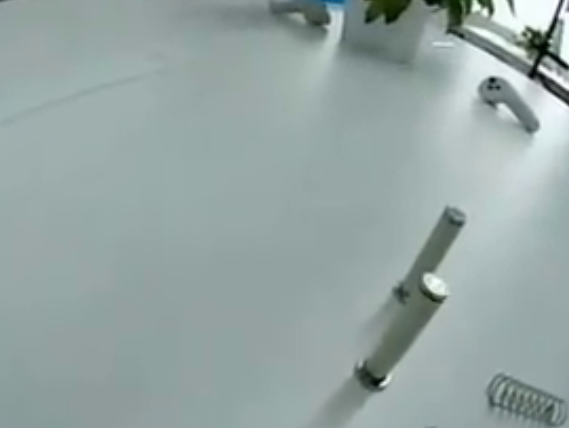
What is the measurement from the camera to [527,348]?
238mm

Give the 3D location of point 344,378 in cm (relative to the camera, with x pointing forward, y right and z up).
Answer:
(18.2, 2.8, -6.8)

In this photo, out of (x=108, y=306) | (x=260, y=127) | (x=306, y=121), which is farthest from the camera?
(x=306, y=121)

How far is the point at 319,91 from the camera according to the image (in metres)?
0.469

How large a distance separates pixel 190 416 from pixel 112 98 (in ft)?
0.957

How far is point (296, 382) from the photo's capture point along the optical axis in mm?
173

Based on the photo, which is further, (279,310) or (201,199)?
(201,199)

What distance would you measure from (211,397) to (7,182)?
184mm

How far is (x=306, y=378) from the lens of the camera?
0.176m

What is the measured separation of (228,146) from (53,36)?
1.182ft

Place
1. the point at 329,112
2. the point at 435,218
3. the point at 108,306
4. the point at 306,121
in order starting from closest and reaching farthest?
the point at 108,306
the point at 435,218
the point at 306,121
the point at 329,112

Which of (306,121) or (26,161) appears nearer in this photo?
(26,161)

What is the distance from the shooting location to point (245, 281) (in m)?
0.212

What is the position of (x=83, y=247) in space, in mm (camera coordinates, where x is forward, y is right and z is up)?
(203, -98, -14)

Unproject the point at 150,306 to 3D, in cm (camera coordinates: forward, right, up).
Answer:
(18.4, -5.8, -4.0)

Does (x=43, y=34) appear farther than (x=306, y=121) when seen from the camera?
Yes

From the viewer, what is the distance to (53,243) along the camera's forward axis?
200 mm

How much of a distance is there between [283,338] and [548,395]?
0.166 metres

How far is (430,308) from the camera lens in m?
0.155

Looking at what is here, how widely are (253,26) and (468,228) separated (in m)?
0.512

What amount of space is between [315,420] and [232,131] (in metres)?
0.233

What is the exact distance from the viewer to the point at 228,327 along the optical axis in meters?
0.186

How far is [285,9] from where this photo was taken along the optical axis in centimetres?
85.2
